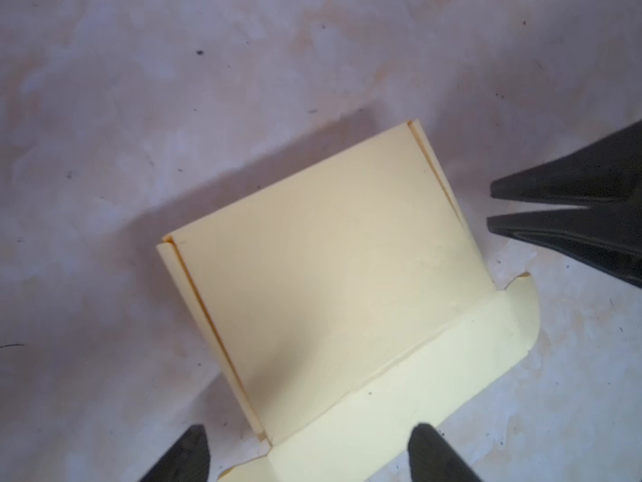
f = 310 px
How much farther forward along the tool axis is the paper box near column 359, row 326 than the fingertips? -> 2.5 in
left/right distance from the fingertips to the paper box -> Right by 1.0 in
